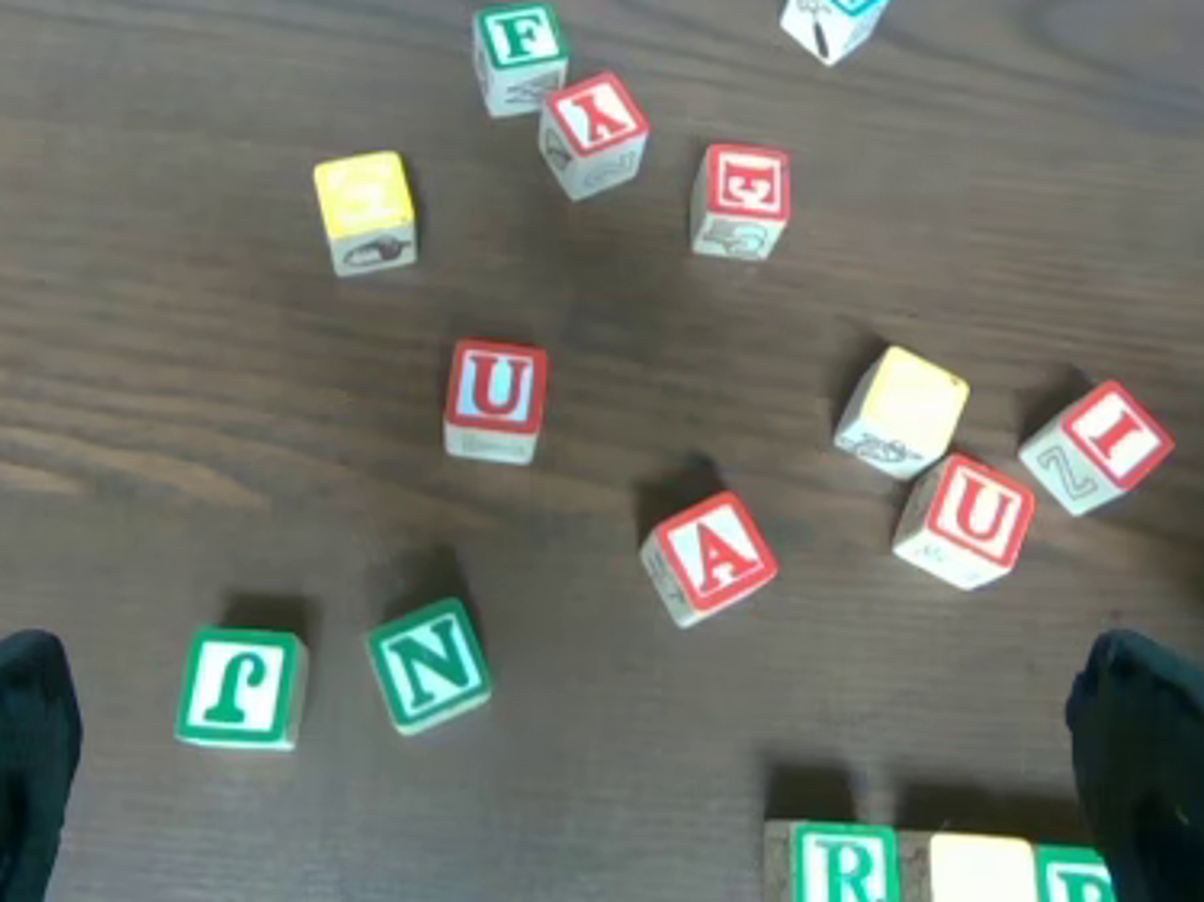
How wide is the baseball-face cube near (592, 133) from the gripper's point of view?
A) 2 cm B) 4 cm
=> B)
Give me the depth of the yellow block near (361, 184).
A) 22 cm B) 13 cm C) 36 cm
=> C)
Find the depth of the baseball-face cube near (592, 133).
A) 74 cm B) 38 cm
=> B)
